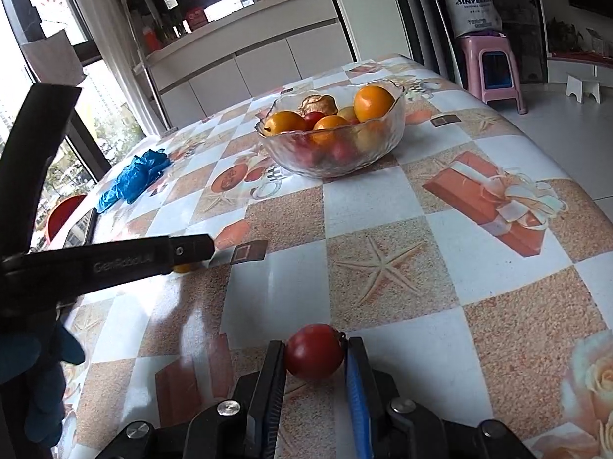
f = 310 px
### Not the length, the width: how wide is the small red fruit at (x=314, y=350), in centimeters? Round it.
2

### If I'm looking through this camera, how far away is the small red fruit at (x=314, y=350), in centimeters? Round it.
11

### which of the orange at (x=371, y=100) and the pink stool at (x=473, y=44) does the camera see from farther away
pink stool

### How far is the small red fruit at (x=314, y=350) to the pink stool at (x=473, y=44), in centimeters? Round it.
167

